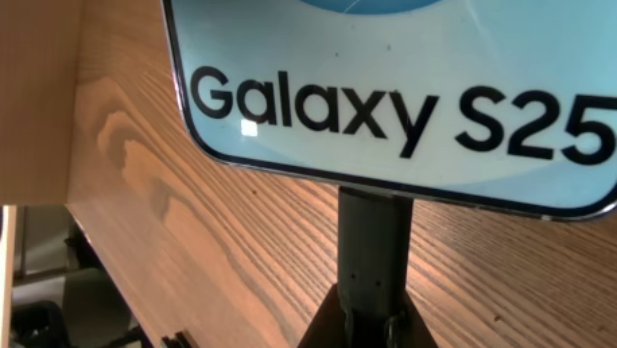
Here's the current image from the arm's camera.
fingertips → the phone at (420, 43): 6.2 cm
